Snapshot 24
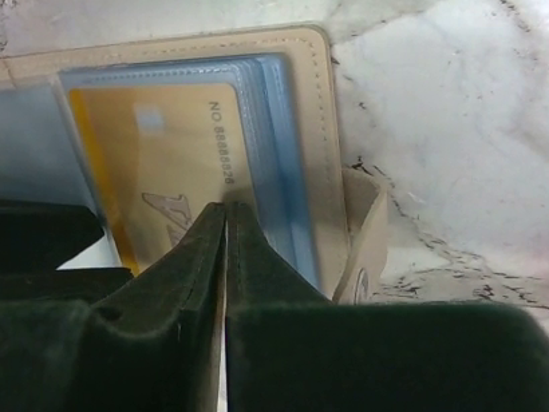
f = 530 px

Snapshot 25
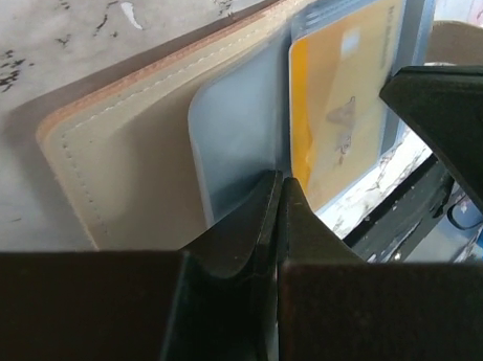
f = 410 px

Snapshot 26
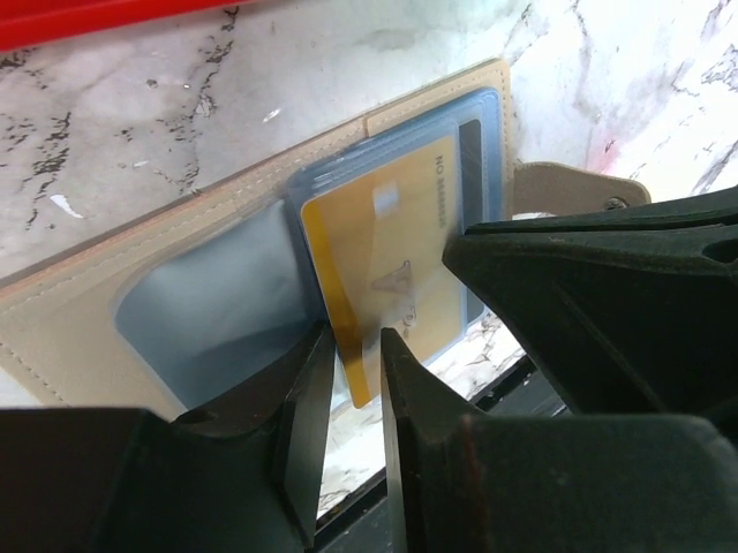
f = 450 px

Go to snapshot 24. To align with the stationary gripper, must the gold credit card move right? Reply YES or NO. YES
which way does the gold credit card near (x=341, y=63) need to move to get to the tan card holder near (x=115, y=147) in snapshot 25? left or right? left
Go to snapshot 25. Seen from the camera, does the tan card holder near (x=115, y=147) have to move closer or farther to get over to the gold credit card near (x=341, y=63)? farther
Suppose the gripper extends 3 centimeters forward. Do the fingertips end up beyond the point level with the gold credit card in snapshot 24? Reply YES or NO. YES
